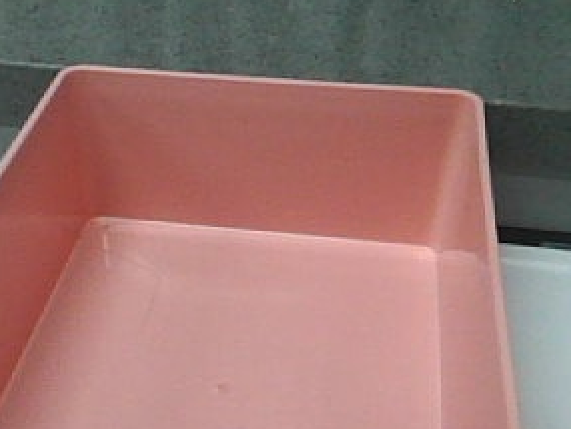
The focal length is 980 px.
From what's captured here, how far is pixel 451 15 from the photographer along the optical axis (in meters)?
0.67

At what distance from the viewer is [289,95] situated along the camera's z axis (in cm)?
56.2

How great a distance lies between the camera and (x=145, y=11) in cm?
65.3

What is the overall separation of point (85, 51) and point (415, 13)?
8.63 inches

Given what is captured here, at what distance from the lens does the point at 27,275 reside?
508mm

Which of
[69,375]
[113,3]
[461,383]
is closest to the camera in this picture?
[461,383]

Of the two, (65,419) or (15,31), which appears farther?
(15,31)

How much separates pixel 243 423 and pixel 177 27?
279 millimetres

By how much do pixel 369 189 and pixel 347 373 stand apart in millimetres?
128

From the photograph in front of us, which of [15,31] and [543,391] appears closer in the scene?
[543,391]

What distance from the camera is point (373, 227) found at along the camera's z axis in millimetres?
604

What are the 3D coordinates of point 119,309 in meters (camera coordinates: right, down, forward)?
(-0.092, 0.053, 0.540)

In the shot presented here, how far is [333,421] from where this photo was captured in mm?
479

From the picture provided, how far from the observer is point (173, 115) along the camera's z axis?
57.4cm

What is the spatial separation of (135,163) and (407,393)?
0.22 metres

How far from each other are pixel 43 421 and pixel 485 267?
0.719ft

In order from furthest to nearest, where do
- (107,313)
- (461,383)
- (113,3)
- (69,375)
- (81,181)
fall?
(113,3) → (81,181) → (107,313) → (69,375) → (461,383)

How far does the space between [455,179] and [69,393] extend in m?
0.24

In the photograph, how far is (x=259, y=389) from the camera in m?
0.49

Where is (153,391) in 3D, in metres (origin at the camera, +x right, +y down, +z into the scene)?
(-0.066, 0.089, 0.488)

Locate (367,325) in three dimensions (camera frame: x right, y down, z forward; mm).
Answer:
(44, 61, 541)

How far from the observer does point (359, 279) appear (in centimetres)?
57.5

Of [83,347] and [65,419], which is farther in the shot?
[83,347]
